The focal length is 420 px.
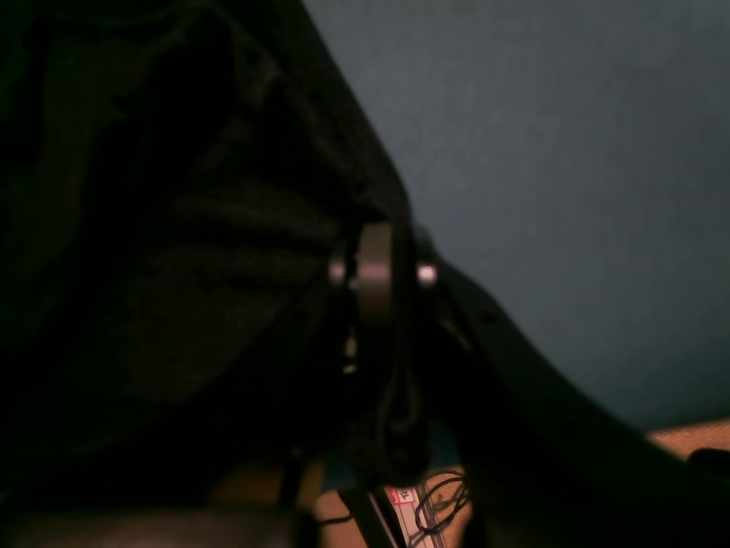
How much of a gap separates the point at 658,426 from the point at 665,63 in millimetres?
89

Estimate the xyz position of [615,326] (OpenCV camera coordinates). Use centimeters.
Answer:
(6.2, 1.3, 9.9)

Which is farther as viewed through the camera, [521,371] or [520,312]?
[520,312]

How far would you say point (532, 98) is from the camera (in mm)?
108

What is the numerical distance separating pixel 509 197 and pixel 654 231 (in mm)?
36

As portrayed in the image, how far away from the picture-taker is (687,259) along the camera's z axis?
0.093m

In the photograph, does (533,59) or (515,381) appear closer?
(515,381)

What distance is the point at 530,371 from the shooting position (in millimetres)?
66

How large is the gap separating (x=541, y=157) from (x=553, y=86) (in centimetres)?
1.9

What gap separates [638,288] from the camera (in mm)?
97

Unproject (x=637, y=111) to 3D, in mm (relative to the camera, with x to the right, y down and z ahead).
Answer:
(67, -40, 98)

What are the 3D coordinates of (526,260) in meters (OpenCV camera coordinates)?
(0.043, -0.004, 0.108)

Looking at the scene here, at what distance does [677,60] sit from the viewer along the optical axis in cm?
9.4

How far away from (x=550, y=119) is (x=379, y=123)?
0.048m

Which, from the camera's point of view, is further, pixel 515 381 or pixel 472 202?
pixel 472 202

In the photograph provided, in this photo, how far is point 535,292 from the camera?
10.7cm

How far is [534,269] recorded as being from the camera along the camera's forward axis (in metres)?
0.107

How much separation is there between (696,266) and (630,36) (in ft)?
0.194

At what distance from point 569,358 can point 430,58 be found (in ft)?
0.301

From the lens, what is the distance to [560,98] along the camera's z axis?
0.345ft

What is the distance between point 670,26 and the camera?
9.5 centimetres
